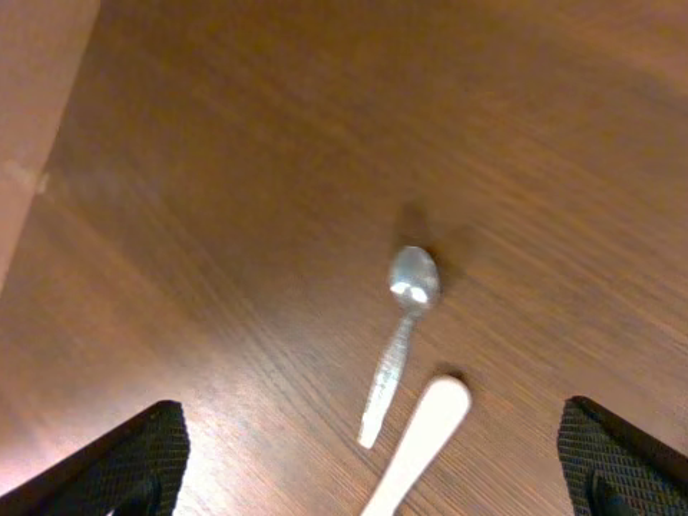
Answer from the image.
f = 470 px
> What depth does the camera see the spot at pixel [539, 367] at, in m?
Roughly 0.239 m.
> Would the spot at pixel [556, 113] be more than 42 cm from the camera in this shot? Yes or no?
No.
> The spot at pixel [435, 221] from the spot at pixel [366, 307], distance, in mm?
It comes to 68 mm.
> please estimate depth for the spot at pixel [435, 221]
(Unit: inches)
Approximately 10.4 in.
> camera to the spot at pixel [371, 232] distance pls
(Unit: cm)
Depth: 28.4 cm.
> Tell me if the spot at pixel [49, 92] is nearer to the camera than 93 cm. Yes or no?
Yes.
